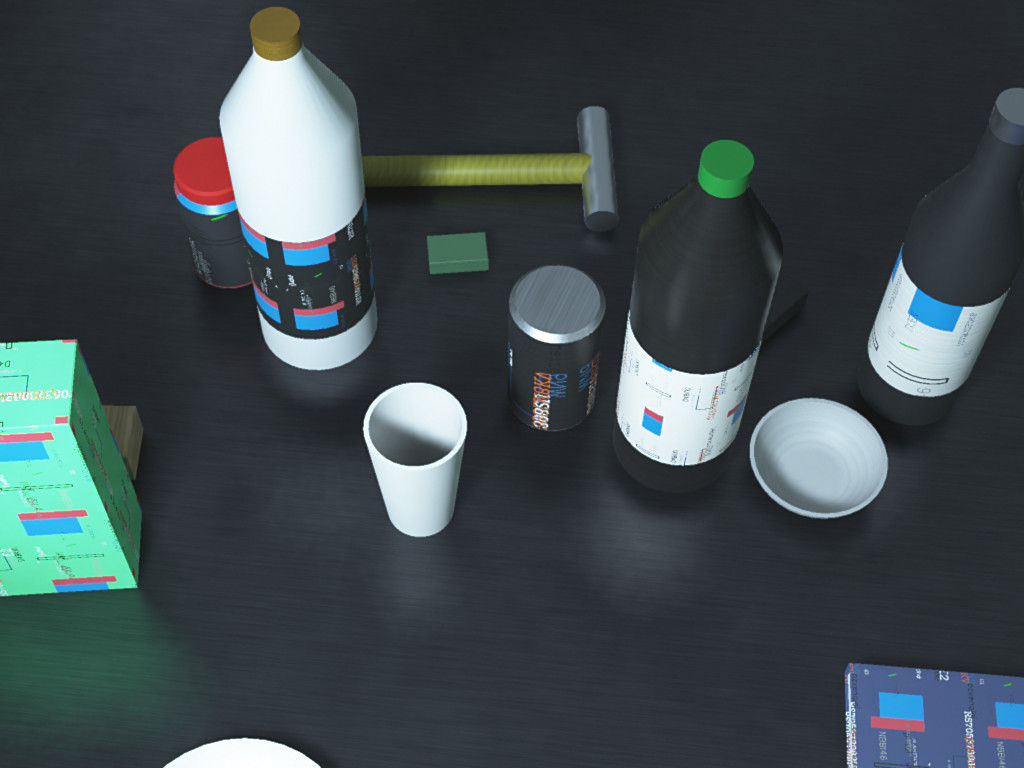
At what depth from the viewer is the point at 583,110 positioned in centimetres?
130.6

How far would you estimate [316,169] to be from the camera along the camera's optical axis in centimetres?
100.6

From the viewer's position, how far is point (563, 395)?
1121 mm

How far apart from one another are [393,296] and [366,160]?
4.77 inches

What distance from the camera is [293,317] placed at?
44.75 inches

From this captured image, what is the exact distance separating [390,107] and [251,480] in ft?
1.22

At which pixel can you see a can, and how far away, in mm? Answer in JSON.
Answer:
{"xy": [554, 346], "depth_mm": 1069}

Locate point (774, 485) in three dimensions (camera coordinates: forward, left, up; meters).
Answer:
(1.135, -0.188, -0.073)

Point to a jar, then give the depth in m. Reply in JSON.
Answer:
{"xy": [211, 214], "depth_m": 1.149}

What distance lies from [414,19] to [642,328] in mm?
511

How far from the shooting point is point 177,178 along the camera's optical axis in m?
1.14

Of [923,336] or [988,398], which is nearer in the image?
[923,336]

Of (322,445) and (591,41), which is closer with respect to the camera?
(322,445)

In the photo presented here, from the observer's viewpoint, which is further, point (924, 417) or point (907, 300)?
point (924, 417)

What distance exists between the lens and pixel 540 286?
1.09 m

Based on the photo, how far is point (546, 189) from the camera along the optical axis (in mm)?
1290

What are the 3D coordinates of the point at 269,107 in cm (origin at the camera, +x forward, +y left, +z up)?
(97.8, 15.0, 17.0)

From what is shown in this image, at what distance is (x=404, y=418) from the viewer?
1.08 meters

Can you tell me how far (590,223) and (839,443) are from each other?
26.6cm
